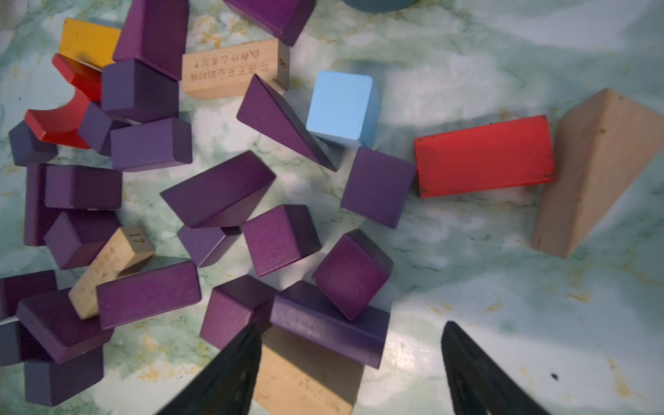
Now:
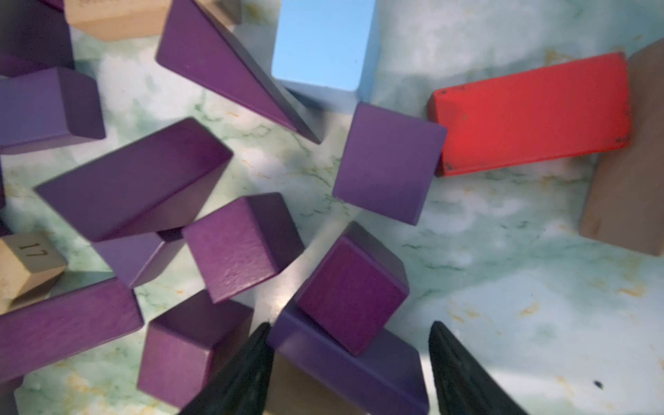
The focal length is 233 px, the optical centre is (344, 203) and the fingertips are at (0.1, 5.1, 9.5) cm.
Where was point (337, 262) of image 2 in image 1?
[340, 252]
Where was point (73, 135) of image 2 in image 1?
[175, 160]
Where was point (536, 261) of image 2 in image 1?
[498, 267]
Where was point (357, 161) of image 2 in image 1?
[357, 185]
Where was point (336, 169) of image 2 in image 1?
[344, 189]
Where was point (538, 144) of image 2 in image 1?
[487, 177]
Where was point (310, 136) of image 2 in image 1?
[329, 166]
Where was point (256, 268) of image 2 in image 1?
[287, 254]
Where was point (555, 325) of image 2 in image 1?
[515, 322]
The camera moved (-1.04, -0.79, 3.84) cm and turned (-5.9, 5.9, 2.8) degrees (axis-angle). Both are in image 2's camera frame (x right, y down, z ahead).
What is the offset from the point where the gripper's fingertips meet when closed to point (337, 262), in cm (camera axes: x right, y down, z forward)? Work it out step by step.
Same point in image 1: (340, 252)
Lens distortion: small
Corrected for the turn = (340, 252) rotated by (5.9, -5.9, -2.8) degrees = (318, 228)
Parallax in y = 228 − 262 = -34 px
Pixels from centre = 228 − 203 = 25 px
Depth = (focal length × move down − pixels from centre × move ahead) / parallax = (233 × (-0.79) − 25 × 3.84) / (-34) = (-184.07 − 96) / (-34) = -280.07 / (-34) = 8.2 cm
Right of the camera = (x − centre x) × depth / focal length = (337 − 344) × 8.2 / 233 = -0.2 cm
Down from the camera = (y − centre y) × depth / focal length = (262 − 203) × 8.2 / 233 = 2.1 cm
Offset = (right, down, depth) − fingertips = (-0.2, 2.1, 8.2) − (0.1, 5.1, 9.5) = (-0.3, -3.0, -1.3) cm
If I closed now, would that point be between the fingertips? no
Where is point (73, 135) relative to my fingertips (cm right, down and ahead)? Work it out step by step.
Same point in image 1: (175, 160)
Lens distortion: small
Corrected for the turn = (175, 160) rotated by (5.9, -5.9, -2.8) degrees = (128, 140)
Parallax in x = 128 − 73 = 55 px
Pixels from centre = 128 − 344 = -216 px
Depth = (focal length × move right − pixels from centre × move ahead) / parallax = (233 × (-1.04) − (-216) × 3.84) / 55 = (-242.32 − (-829.44)) / 55 = 587.12 / 55 = 10.7 cm
Right of the camera ≈ -12.6 cm
Down from the camera ≈ -2.9 cm
Offset = (right, down, depth) − fingertips = (-12.6, -2.9, 10.7) − (0.1, 5.1, 9.5) = (-12.7, -8.0, 1.2) cm
If I closed now, would that point be between the fingertips? no
